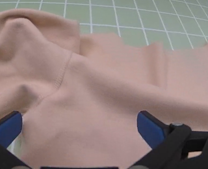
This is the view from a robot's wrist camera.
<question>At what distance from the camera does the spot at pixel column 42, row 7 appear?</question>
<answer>Measured from the camera, the spot at pixel column 42, row 7 is 10.9 in away.</answer>
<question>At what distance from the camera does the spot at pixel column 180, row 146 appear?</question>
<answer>Measured from the camera, the spot at pixel column 180, row 146 is 3.0 in away.</answer>
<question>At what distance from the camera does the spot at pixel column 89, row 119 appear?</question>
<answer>Measured from the camera, the spot at pixel column 89, row 119 is 7.4 in away.</answer>
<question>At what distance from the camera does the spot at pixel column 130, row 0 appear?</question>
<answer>Measured from the camera, the spot at pixel column 130, row 0 is 12.6 in away.</answer>
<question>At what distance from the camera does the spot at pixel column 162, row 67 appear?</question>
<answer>Measured from the camera, the spot at pixel column 162, row 67 is 9.7 in away.</answer>
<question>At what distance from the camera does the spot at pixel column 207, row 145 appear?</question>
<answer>Measured from the camera, the spot at pixel column 207, row 145 is 2.9 in away.</answer>
